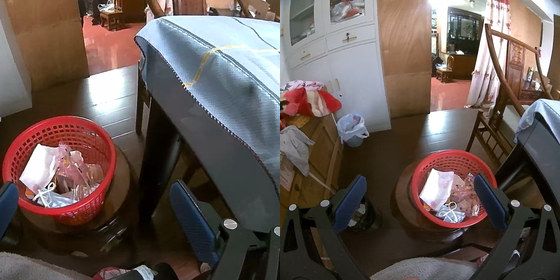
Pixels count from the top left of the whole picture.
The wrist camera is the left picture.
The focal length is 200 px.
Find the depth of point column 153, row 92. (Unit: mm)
306

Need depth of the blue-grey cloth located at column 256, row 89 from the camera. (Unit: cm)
15

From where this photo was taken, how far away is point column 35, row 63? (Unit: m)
1.34

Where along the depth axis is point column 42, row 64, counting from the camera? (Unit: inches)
54

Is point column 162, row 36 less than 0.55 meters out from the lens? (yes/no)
yes

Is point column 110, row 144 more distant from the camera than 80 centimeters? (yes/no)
no

